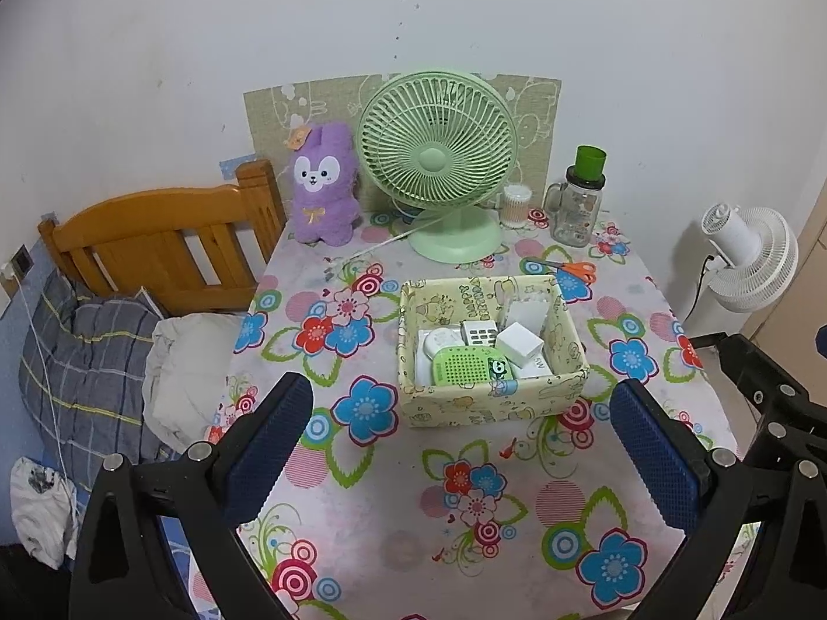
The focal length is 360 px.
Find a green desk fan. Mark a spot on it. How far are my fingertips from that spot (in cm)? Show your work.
Where the fingertips would meet: at (458, 366), depth ≈ 13.1 cm
Green desk fan: at (436, 135), depth ≈ 41.9 cm
Ahead = object depth − fingertip depth = 41.9 − 13.1 = 28.8 cm
Right of the fingertips ≈ -2.7 cm
Down from the fingertips ≈ -20.5 cm
Total distance = √(ahead² + right² + down²) = √(28.8² + (-2.7)² + (-20.5)²) = 35.5 cm
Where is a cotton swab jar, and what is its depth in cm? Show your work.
Pixel: (517, 195)
Opposite edges: (511, 227), (519, 184)
Span in the image = √((519 − 511)² + (227 − 184)²) = 44 px
Physical span ≈ 8.8 cm
Distance from the camera = focal length × physical span / span in the image = 360 × 8.8 / 44 = 72.0 cm
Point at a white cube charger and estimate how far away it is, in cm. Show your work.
Pixel: (517, 343)
Opposite edges: (506, 356), (529, 330)
Span in the image = √((529 − 506)² + (356 − 330)²) = 35 px
Physical span ≈ 4.3 cm
Distance from the camera = focal length × physical span / span in the image = 360 × 4.3 / 35 = 44.2 cm
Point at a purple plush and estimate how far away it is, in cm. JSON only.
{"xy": [326, 209], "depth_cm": 60.1}
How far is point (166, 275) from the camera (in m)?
0.73
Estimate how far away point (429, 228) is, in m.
0.65
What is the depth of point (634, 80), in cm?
58.3
